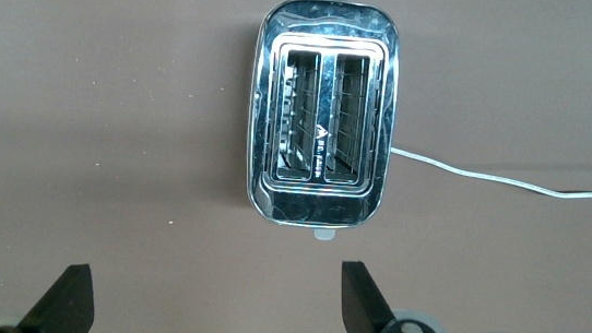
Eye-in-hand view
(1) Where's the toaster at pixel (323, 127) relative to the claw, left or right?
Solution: right
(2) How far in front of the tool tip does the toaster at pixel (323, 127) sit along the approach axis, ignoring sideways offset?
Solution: 11.4 in
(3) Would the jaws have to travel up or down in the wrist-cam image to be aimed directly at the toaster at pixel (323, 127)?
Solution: up
